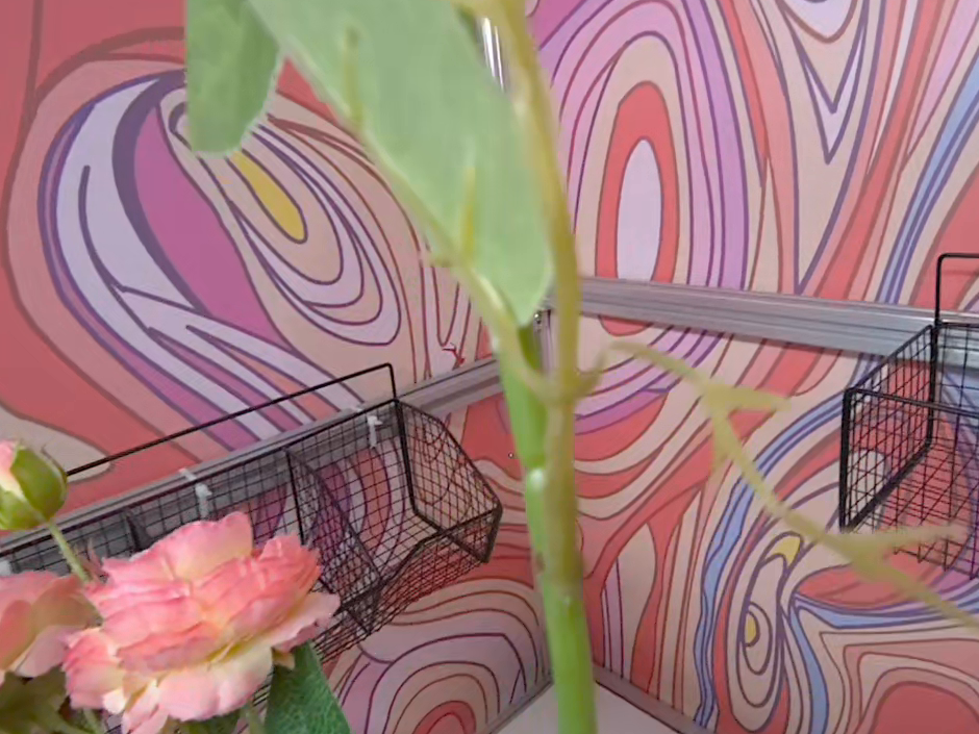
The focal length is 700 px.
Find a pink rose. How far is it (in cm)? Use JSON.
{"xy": [208, 607], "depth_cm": 20.7}
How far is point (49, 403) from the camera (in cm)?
50.3
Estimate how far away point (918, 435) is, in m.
0.527
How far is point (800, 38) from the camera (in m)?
0.539
